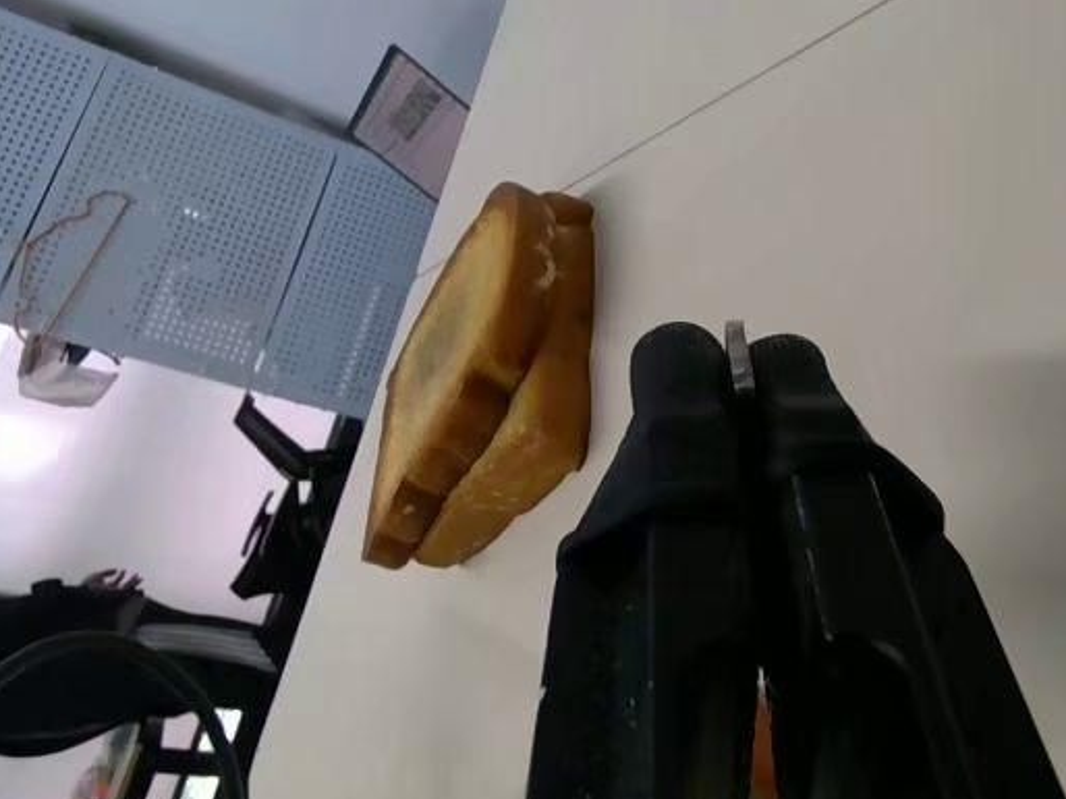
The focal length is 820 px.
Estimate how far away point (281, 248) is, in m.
1.41
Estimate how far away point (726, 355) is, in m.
0.09
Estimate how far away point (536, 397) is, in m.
0.26
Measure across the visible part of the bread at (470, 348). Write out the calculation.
True size ≈ 15.3 cm
Endpoints: (365, 559), (544, 200)
Size in pixels = √((544 − 365)² + (559 − 200)²) = 401 px
